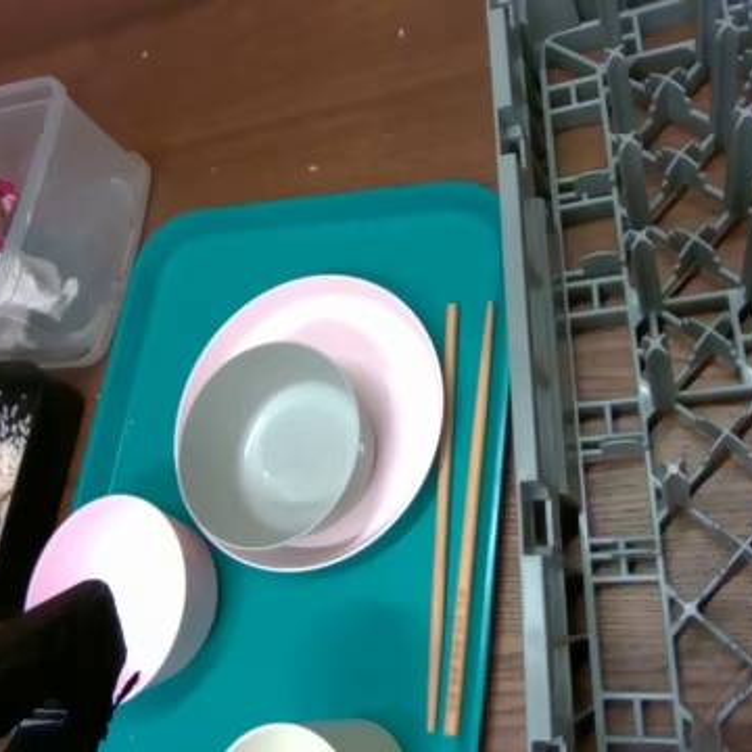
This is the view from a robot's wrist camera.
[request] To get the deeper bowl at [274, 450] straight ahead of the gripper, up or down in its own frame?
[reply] down
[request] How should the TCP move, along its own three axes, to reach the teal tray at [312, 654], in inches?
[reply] left 2.9, down 9.3 and forward 8.3
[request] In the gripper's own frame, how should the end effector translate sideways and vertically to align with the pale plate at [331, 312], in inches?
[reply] left 2.9 and down 3.0
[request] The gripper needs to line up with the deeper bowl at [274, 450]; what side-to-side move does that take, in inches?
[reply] left 4.2
